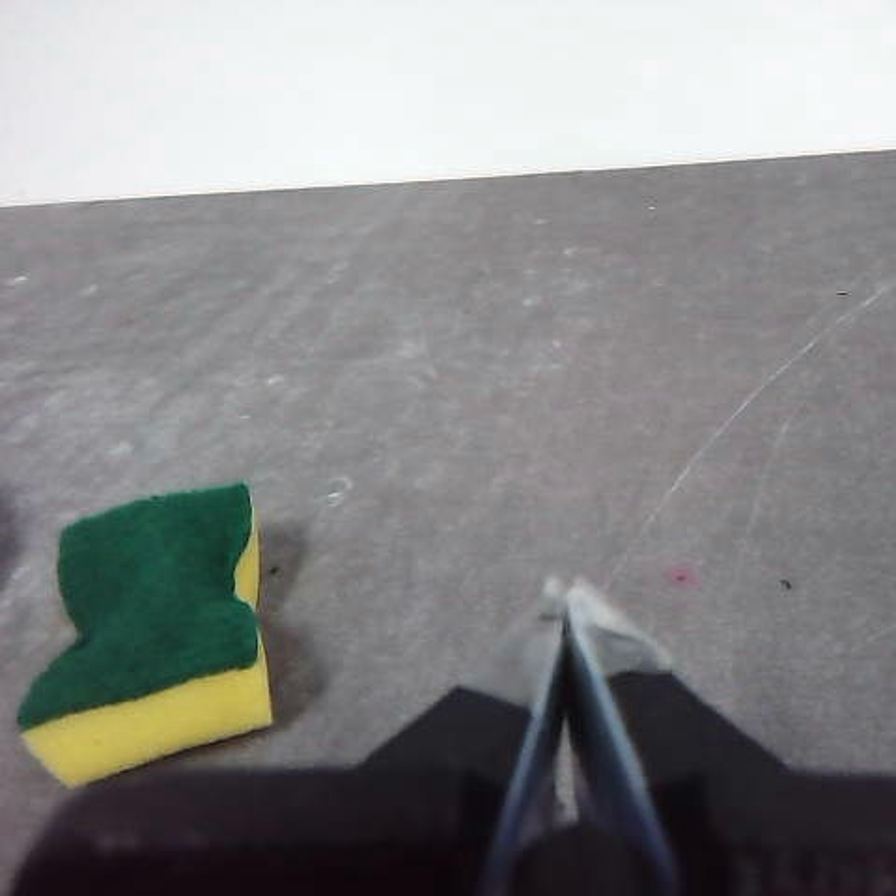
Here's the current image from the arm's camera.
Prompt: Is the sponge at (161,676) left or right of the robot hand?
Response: left

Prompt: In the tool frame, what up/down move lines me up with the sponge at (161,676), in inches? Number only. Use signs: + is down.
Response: 3.1

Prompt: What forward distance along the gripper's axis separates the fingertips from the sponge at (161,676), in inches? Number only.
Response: 3.5

